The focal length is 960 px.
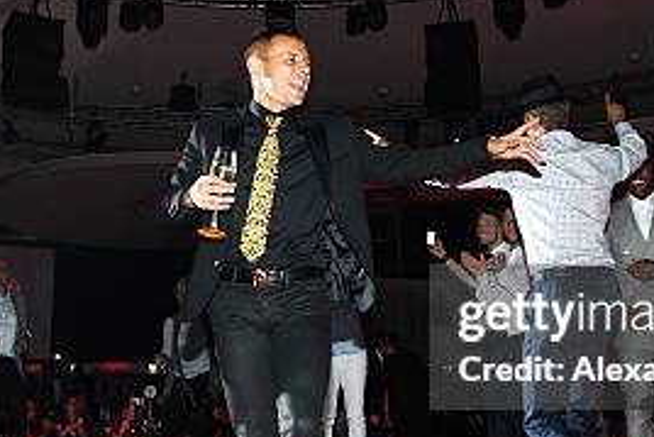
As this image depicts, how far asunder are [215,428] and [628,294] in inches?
242

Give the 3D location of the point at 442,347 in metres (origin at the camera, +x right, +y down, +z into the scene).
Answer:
(1.71, 1.91, 14.43)

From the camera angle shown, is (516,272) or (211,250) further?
(516,272)

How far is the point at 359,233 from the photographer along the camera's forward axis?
282 cm

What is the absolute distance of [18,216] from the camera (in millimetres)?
18532

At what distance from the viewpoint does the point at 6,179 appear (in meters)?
16.1

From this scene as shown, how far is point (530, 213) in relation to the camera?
3.72 metres

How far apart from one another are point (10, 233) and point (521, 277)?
17.0m

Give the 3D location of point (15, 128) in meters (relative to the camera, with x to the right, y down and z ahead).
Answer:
(-5.59, -1.63, 16.96)

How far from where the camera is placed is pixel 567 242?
12.0ft

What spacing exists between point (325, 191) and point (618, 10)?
10.6 m

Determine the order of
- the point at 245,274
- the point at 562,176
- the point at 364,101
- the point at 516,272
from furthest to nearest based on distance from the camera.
the point at 364,101 > the point at 516,272 > the point at 562,176 > the point at 245,274

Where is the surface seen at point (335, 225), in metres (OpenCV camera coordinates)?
(0.02, 0.02, 2.84)

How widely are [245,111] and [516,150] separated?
0.83 meters

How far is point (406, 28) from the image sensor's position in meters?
12.7

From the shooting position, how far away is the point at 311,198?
2.82m

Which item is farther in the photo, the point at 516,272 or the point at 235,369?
the point at 516,272

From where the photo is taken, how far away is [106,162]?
14851 millimetres

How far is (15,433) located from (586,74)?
1044 cm

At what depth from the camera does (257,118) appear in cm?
290

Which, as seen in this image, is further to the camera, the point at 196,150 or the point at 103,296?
the point at 103,296

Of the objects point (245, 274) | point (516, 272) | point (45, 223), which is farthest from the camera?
point (45, 223)

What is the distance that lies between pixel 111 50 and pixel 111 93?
79.0 inches
